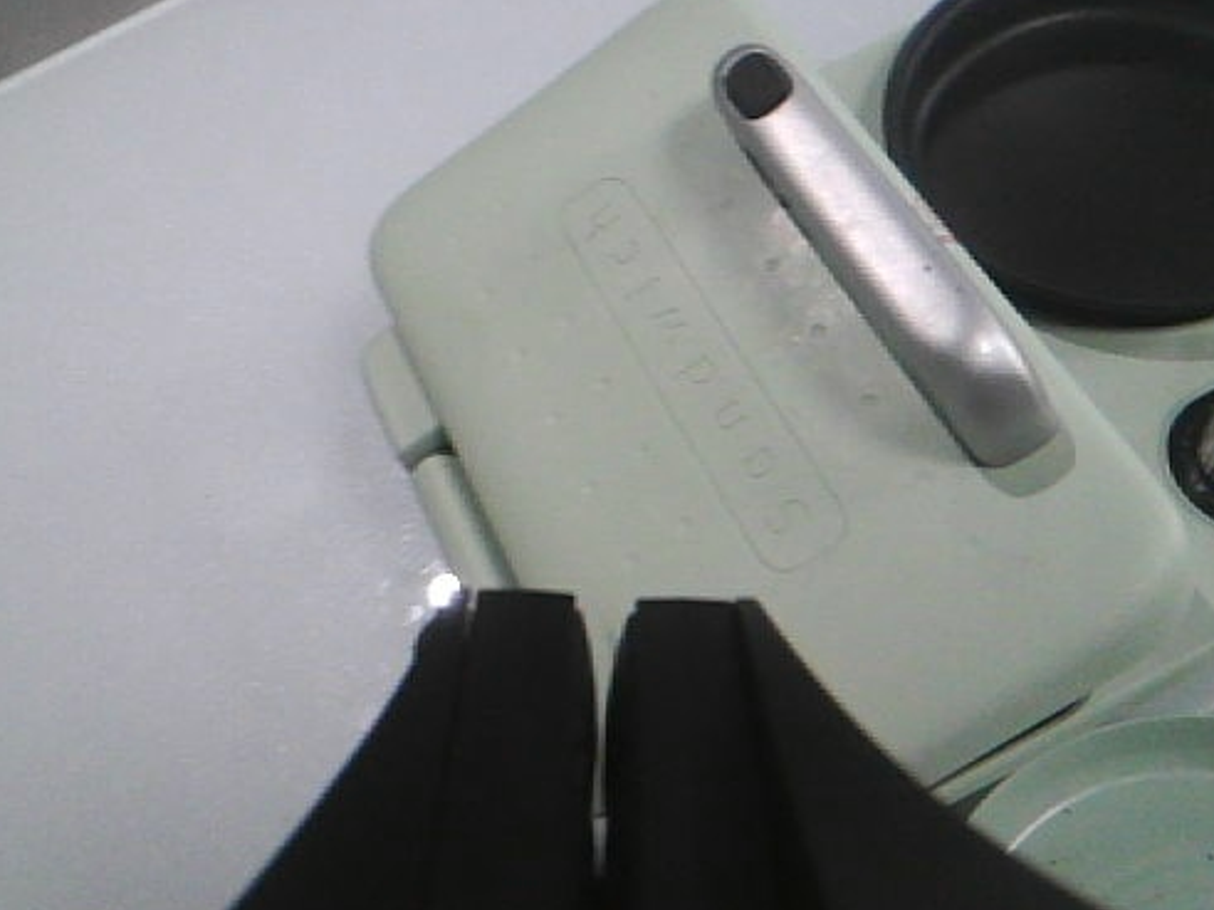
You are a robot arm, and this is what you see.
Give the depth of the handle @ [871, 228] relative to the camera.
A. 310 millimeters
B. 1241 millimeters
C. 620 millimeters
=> A. 310 millimeters
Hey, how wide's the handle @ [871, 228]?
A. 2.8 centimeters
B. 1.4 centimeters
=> A. 2.8 centimeters
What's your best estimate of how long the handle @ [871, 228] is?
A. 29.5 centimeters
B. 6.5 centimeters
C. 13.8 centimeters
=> C. 13.8 centimeters
